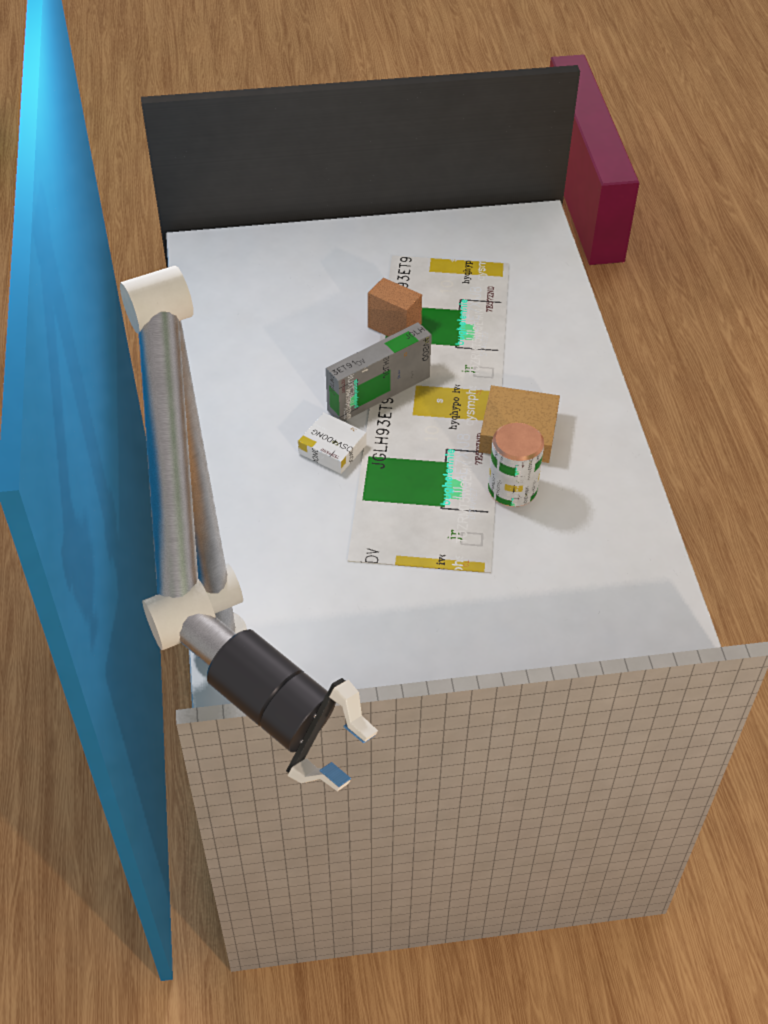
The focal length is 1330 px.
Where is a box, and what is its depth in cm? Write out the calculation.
Pixel: (392, 307)
Endpoints: (367, 298), (420, 322)
Apparent size = √((420 − 367)² + (322 − 298)²) = 58 px
Real size ≈ 9.5 cm
Distance from the camera = focal length × real size / apparent size = 1330 × 9.5 / 58 = 217.8 cm
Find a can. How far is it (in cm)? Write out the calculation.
Pixel: (515, 464)
Endpoints: (511, 506), (520, 423)
Apparent size = √((520 − 511)² + (506 − 423)²) = 83 px
Real size ≈ 12.5 cm
Distance from the camera = focal length × real size / apparent size = 1330 × 12.5 / 83 = 200.3 cm
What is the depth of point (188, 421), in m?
1.488
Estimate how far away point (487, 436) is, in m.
2.007
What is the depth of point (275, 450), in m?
2.042
